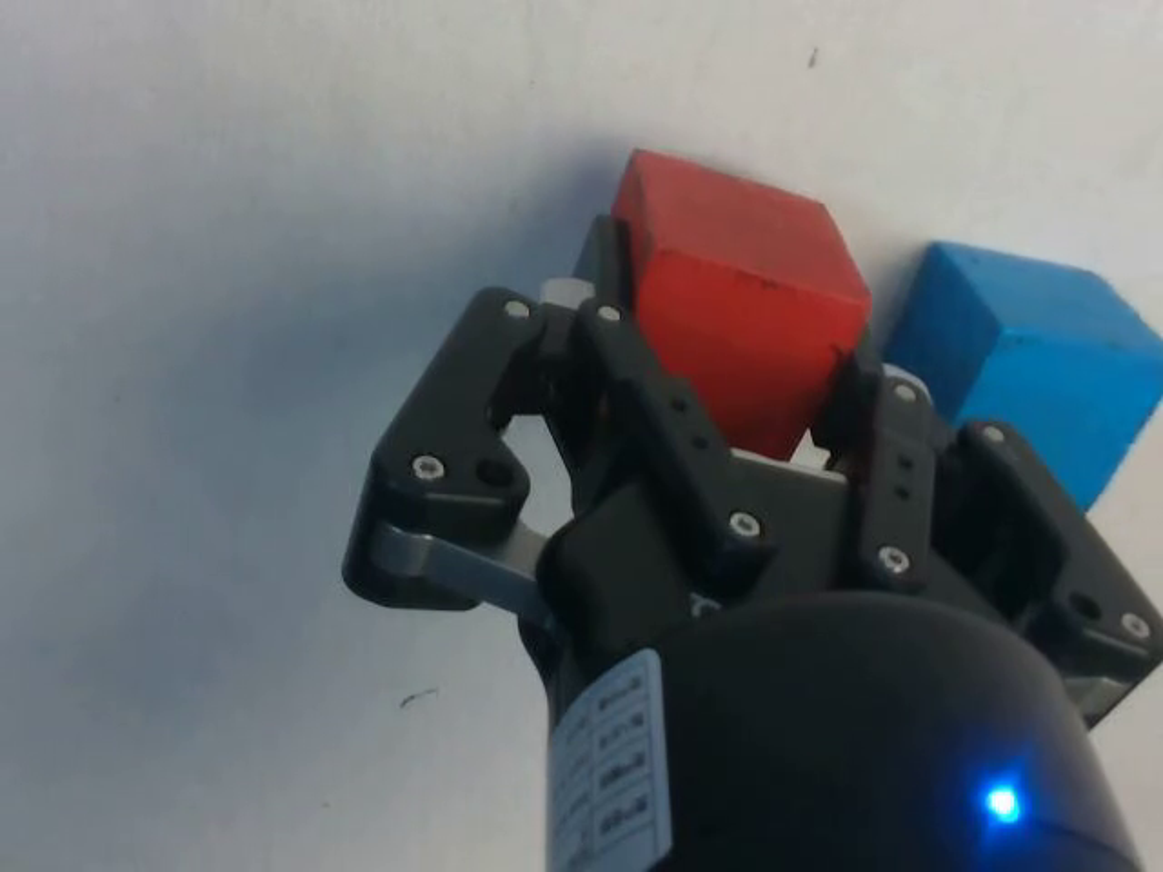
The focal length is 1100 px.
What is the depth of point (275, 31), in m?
0.256
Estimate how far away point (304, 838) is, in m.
0.437
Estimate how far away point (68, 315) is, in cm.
29.5
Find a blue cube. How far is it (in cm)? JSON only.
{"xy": [1027, 344], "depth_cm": 26.1}
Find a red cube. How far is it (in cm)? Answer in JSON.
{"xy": [753, 300], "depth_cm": 21.5}
